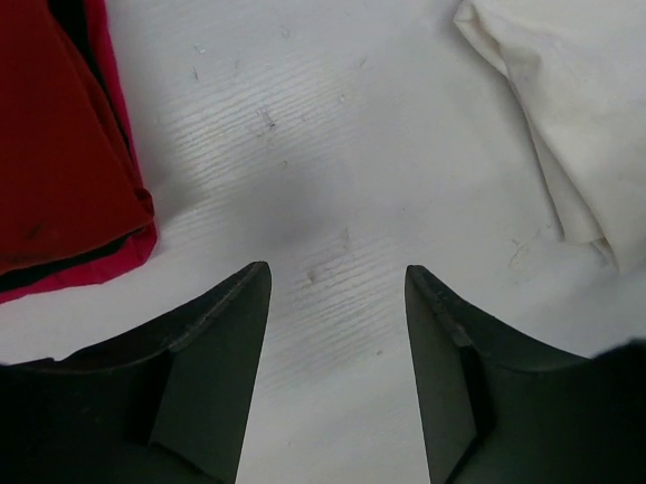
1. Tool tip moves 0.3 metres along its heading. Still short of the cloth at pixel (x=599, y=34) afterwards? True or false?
False.
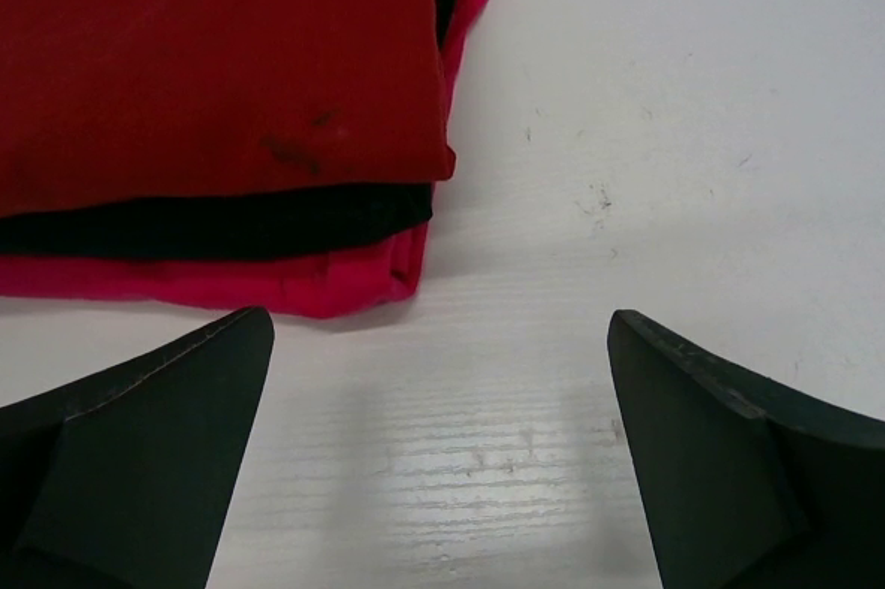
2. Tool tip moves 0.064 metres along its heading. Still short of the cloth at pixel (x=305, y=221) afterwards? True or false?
False.
